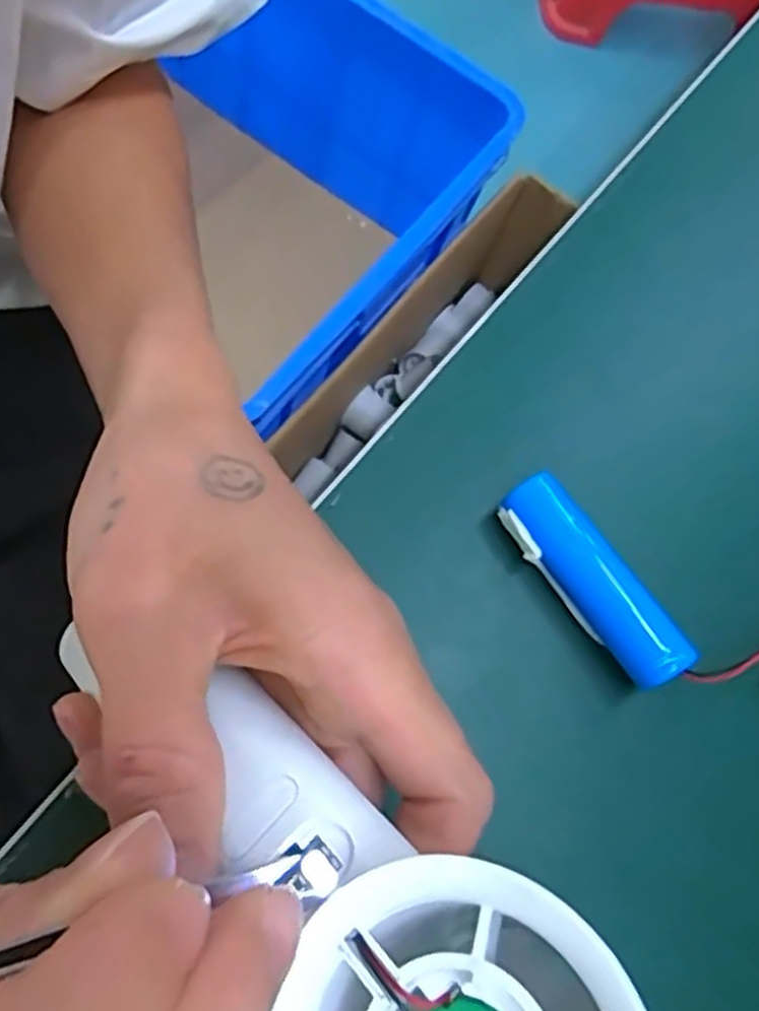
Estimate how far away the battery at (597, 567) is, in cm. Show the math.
Edge pixels: (514, 488), (674, 679)
Actual size: about 7.2 cm
Apparent size = sqrt((674 - 514)^2 + (679 - 488)^2) = 249 px
Focal length: about 790 px
Depth = focal length * actual size / apparent size = 790 * 7.2 / 249 = 22.8 cm
